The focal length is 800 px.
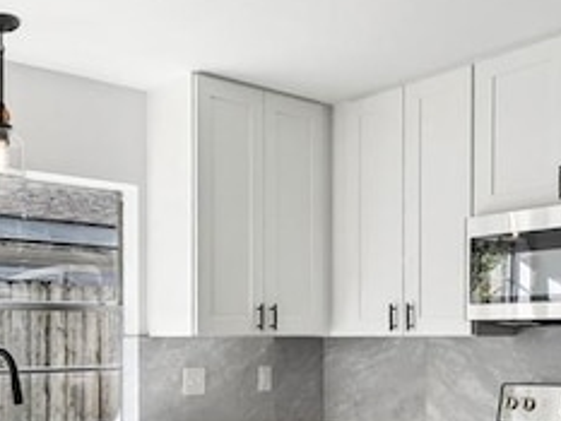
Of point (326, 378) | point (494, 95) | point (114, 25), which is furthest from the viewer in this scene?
point (326, 378)

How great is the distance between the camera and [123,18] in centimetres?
267

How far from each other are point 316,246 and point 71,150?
3.87ft

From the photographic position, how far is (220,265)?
325 centimetres

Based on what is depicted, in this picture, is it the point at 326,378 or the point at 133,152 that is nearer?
the point at 133,152

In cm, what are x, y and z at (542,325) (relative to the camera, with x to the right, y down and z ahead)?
(96, 46, 327)

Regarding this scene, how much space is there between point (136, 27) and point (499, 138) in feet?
4.57

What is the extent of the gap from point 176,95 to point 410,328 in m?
1.34

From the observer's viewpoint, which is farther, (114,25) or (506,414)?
(506,414)

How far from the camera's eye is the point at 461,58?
3296mm

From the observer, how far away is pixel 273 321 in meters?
3.42

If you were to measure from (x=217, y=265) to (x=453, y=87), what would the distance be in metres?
1.13

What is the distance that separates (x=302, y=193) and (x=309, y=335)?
0.64 meters

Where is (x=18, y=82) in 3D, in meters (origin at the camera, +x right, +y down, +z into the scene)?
(-1.01, -0.49, 3.01)

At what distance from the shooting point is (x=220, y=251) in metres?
3.26

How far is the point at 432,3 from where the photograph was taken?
2749 mm

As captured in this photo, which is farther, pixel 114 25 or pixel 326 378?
pixel 326 378

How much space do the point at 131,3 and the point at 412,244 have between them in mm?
1533

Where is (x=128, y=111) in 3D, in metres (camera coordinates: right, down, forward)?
(-0.65, -0.41, 3.40)

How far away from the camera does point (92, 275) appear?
335cm

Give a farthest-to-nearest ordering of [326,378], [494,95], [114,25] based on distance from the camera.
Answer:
1. [326,378]
2. [494,95]
3. [114,25]

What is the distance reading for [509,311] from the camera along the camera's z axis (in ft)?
9.90

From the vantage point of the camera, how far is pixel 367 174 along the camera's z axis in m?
3.65
